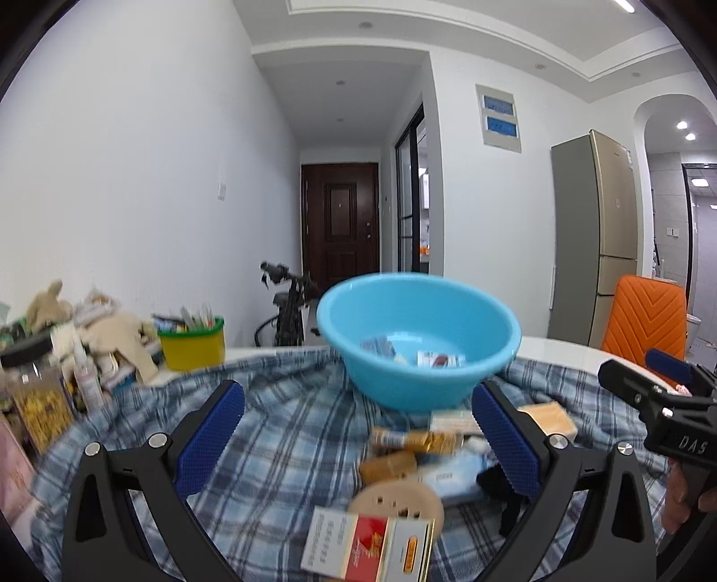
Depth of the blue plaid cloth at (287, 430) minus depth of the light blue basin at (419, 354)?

-6.2 in

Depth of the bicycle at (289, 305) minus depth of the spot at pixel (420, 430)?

34.6 in

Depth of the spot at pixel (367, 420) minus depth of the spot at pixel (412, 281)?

-7.3 in

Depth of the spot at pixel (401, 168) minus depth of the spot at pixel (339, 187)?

-43.8 in

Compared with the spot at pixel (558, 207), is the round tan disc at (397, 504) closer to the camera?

yes

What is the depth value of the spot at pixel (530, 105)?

54.4 in

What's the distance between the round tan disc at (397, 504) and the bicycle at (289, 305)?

42.5 in

